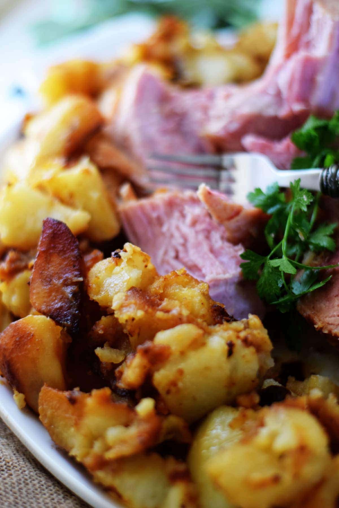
- Which is farther out, the metal fork tine located at (191, 159) or the roasted potato located at (202, 365)?
- the metal fork tine
- Which is farther out, the pink ham slice located at (191, 246) or the crispy browned crust located at (58, 275)?
- the pink ham slice
- Which is farther out, the green parsley leaf located at (270, 284) or the spot at pixel (319, 107)?
- the spot at pixel (319, 107)
- Which is farther out, the spot at pixel (32, 226) or the spot at pixel (137, 384)?
- the spot at pixel (32, 226)
- So how far away from us is the spot at pixel (66, 331) in this picture? Give it in inches.
- 10.9 inches
- how far away is the spot at pixel (66, 331) from the metal fork tine located at (191, 159)
Give it in inches.
- 5.6 inches
- Taking depth into account, what's the distance between the pink ham slice located at (191, 246) and the spot at pixel (32, 226)? Give it in inches.
- 2.8 inches
